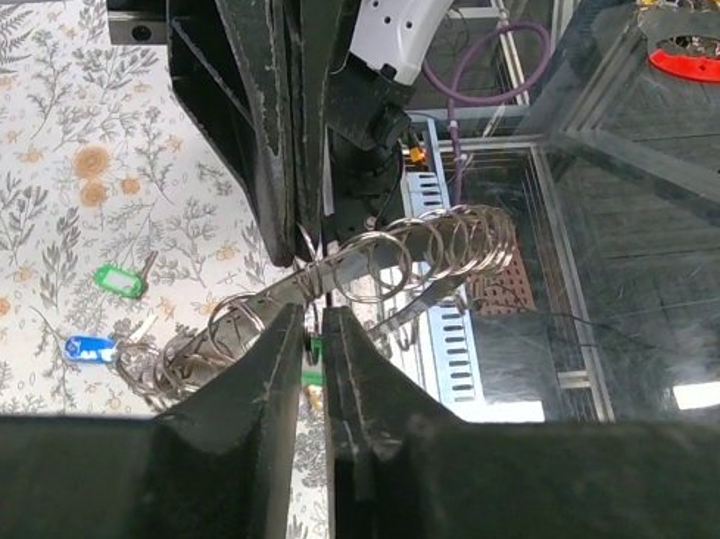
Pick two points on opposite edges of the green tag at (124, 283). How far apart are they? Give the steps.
Real span ≈ 5.3 cm
Opposite edges: (95, 272), (144, 291)
Span in pixels = √((144 - 95)² + (291 - 272)²) = 53 px
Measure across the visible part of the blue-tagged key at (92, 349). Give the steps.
Real span ≈ 4.6 cm
Opposite edges: (65, 349), (115, 349)
Span in pixels = 115 - 65 = 50 px
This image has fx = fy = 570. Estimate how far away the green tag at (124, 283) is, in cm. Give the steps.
Depth = focal length × real span / span in pixels = 570 × 5.3 / 53 = 57.0 cm
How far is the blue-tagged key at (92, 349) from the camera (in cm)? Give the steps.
Depth = focal length × real span / span in pixels = 570 × 4.6 / 50 = 52.4 cm
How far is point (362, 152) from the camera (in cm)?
56.1
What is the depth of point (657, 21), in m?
0.669
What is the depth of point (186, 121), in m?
0.637
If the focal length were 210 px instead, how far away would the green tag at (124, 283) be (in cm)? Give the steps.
Depth = focal length × real span / span in pixels = 210 × 5.3 / 53 = 21.0 cm
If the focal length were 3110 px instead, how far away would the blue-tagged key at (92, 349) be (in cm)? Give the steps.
Depth = focal length × real span / span in pixels = 3110 × 4.6 / 50 = 286.1 cm
